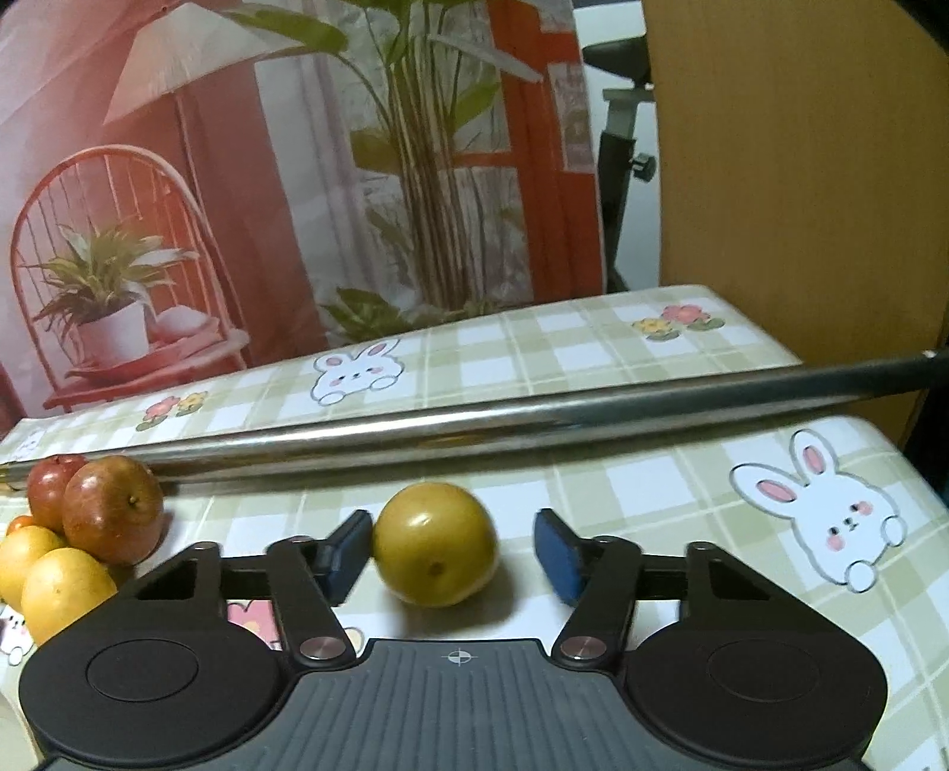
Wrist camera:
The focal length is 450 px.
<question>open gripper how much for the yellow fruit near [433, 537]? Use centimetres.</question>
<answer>4.3 cm</answer>
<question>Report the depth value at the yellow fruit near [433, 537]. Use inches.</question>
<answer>5.6 in</answer>
